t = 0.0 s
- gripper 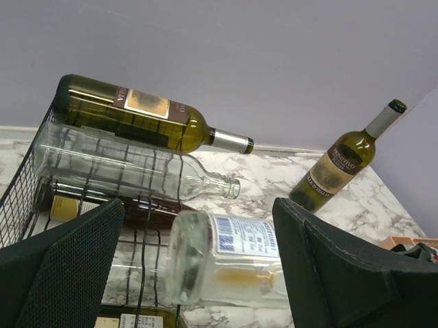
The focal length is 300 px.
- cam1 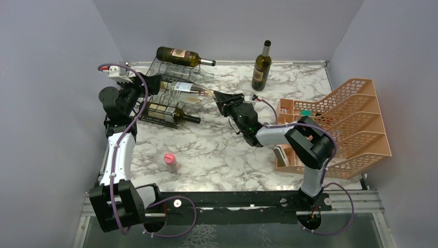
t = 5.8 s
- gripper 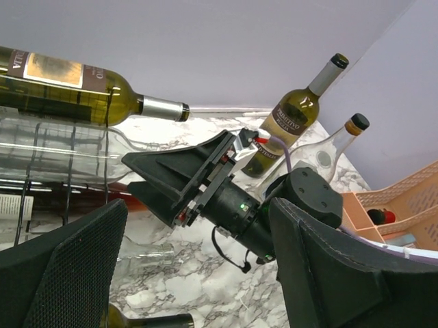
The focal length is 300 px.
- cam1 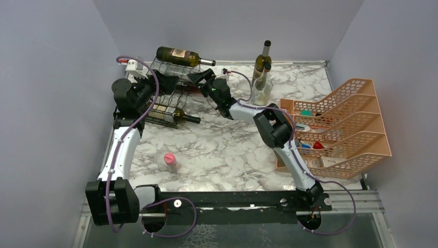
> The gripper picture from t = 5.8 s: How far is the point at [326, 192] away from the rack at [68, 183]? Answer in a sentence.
It comes to 314 mm.
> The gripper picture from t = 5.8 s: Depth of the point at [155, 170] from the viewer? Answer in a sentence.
Its depth is about 313 mm.
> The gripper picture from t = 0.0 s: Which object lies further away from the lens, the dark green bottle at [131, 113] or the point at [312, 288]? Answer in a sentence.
The dark green bottle at [131, 113] sits farther back.
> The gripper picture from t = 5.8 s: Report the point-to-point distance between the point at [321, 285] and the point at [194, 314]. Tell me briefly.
About 383 mm.
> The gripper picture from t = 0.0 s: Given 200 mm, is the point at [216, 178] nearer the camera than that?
No.
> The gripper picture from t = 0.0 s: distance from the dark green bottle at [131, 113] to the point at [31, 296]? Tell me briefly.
~352 mm
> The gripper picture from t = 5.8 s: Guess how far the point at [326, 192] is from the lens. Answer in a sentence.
It's about 312 mm away.
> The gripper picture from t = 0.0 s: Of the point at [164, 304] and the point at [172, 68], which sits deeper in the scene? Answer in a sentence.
I'd go with the point at [172, 68].
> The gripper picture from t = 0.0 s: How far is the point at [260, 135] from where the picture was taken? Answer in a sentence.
I'd estimate 757 mm.
